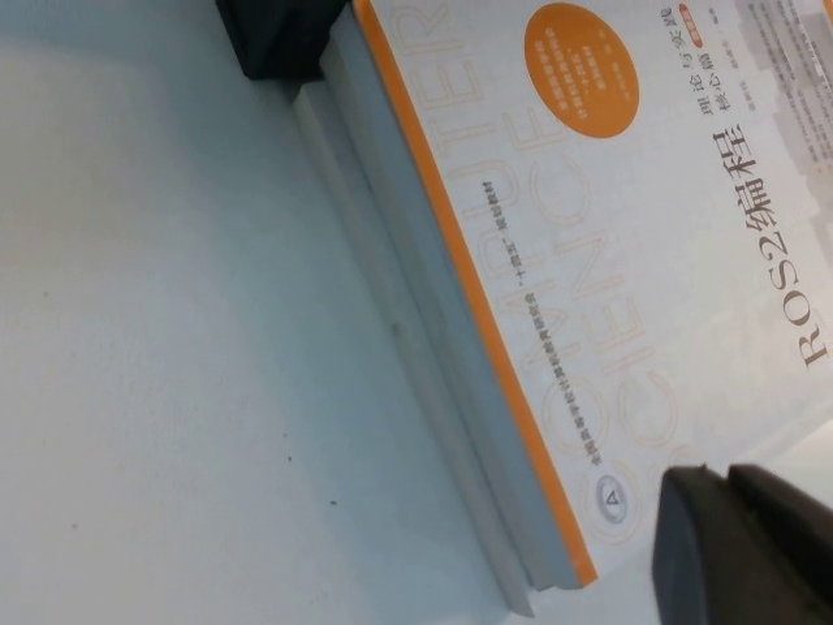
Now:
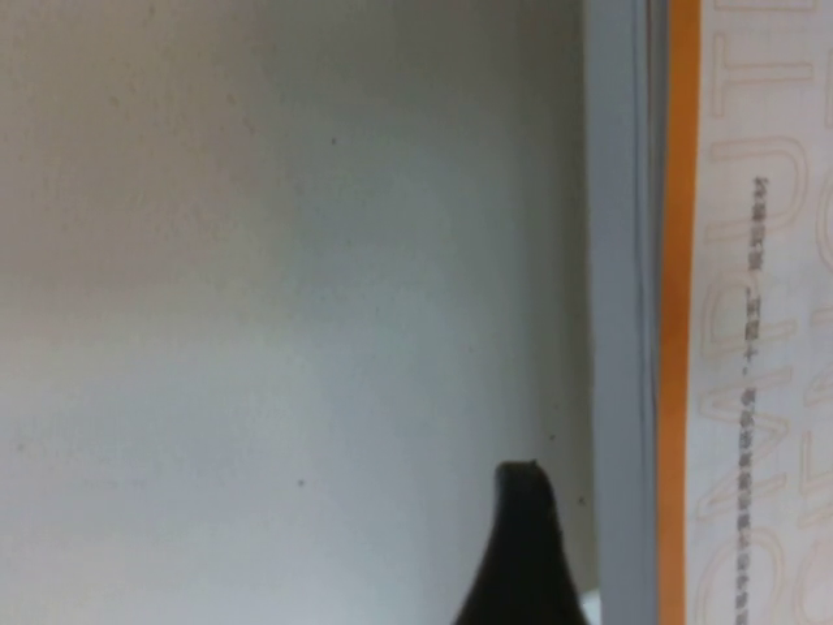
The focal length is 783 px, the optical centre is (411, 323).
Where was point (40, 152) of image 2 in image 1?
out of view
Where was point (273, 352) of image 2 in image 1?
[27, 438]
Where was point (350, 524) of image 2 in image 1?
[125, 555]
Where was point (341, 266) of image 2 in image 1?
[70, 369]
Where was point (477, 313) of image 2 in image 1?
[194, 379]
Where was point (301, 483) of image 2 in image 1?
[73, 530]
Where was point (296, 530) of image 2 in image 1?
[77, 567]
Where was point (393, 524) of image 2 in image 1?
[164, 549]
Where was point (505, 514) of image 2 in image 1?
on the gripper
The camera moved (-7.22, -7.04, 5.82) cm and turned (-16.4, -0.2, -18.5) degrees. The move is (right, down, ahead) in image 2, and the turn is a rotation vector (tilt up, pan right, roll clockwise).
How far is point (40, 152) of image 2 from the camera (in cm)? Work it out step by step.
In image 1: out of view, so can't triangulate
Depth ≈ 13.2 cm
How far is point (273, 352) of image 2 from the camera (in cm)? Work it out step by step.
In image 1: (27, 438)
Lens distortion: small
With the camera's turn undone = (27, 438) rotated by (16.4, 0.2, 18.5) degrees = (42, 86)
Parallax in y = 86 − 352 = -266 px
Pixels from centre = 86 − 323 = -237 px
Depth = (focal length × move down − pixels from centre × move ahead) / parallax = (783 × (-7.04) − (-237) × 5.82) / (-266) = (-5512.32 − (-1379.34)) / (-266) = -4132.98 / (-266) = 15.5 cm
